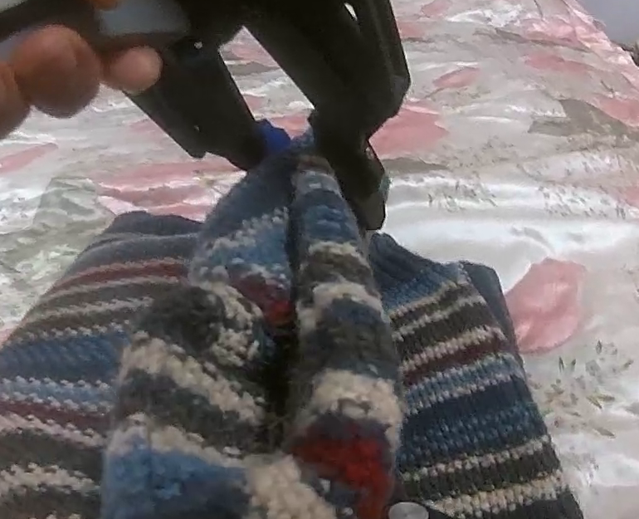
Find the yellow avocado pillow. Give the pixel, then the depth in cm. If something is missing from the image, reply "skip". skip
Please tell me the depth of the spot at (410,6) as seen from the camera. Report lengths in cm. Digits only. 113.4
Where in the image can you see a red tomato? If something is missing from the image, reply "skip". skip
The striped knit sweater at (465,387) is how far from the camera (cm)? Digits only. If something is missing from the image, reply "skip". 20.8
